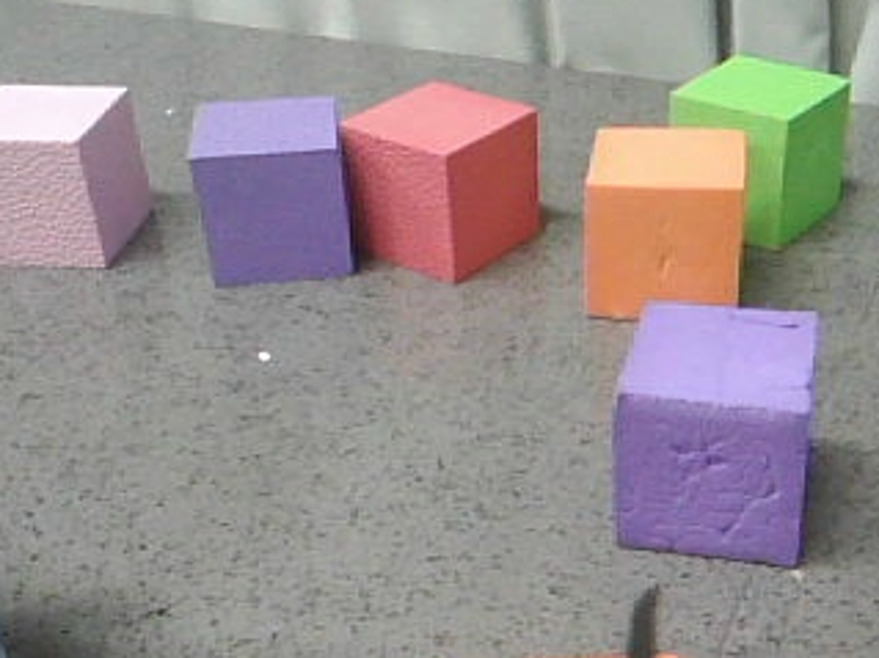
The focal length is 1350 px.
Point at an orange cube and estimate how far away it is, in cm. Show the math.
Location: (665, 183)
Endpoints: (585, 223), (742, 223)
Span in the image = 742 - 585 = 157 px
True span ≈ 6.1 cm
Depth = focal length · true span / span in the image = 1350 · 6.1 / 157 = 52.5 cm
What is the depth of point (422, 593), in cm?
42.2
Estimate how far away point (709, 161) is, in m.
0.54
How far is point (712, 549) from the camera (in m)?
0.43
